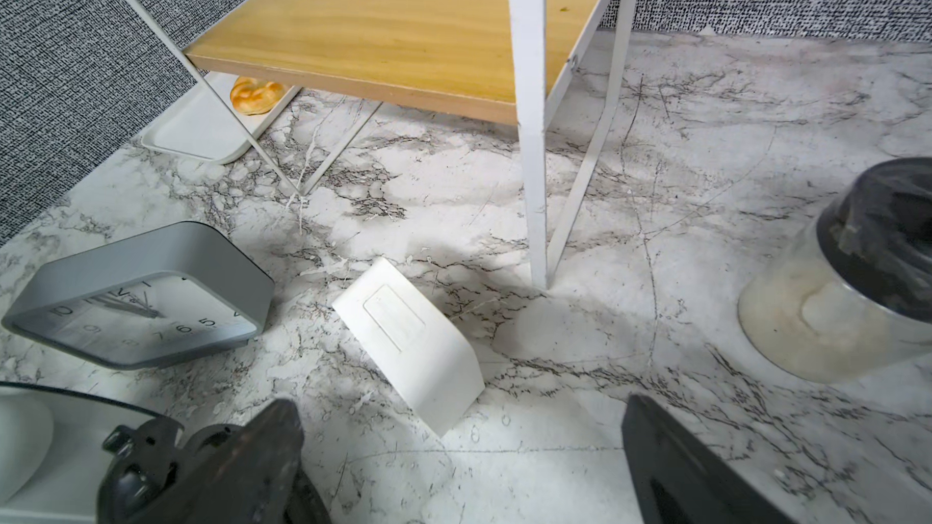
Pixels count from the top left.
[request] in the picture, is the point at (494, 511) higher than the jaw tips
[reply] No
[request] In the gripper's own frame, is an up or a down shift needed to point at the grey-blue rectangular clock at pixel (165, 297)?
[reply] Down
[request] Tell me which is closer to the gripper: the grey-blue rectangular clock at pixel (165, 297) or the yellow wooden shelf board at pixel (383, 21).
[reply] The yellow wooden shelf board
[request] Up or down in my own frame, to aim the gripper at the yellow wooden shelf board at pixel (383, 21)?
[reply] Up
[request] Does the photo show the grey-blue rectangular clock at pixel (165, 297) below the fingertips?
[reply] No
